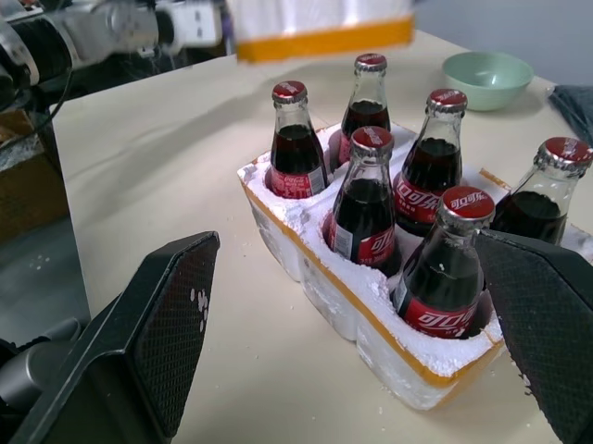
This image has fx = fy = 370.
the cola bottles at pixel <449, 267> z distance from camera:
20.0 centimetres
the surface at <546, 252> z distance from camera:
7.4 centimetres
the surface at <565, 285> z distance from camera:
6.7 centimetres
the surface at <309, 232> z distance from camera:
29.0 centimetres
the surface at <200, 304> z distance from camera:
8.4 centimetres
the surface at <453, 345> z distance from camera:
22.0 centimetres
